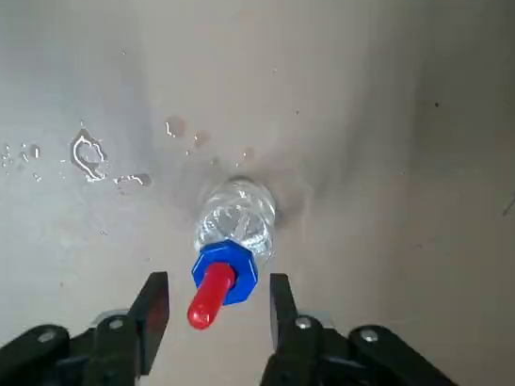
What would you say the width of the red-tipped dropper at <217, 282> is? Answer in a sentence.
The true width of the red-tipped dropper at <217, 282> is 1.3 cm.
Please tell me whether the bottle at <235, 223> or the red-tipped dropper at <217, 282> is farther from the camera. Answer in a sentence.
Of the two, the bottle at <235, 223> and the red-tipped dropper at <217, 282>, the farther is the bottle.
